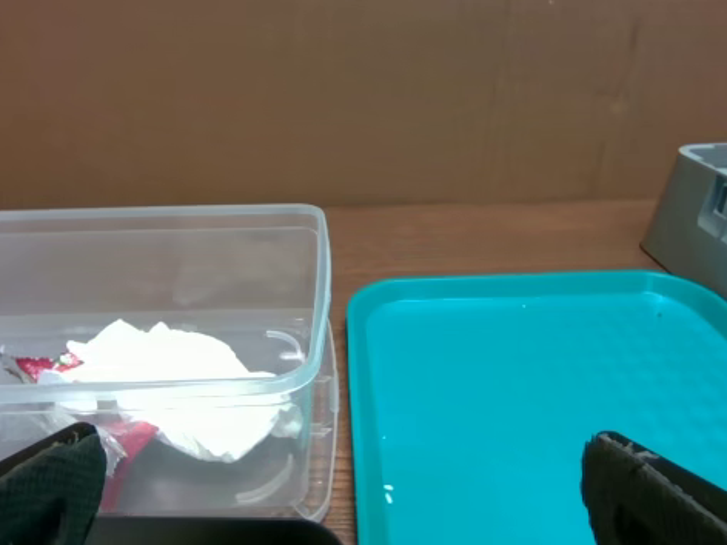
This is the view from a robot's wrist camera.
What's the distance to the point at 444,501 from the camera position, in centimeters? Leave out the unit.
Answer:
26.7
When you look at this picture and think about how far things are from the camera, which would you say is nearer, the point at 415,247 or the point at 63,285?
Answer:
point at 63,285
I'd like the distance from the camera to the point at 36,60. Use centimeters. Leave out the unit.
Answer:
51.8
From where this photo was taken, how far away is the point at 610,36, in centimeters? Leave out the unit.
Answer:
53.9
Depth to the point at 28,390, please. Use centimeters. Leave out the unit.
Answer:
19.5
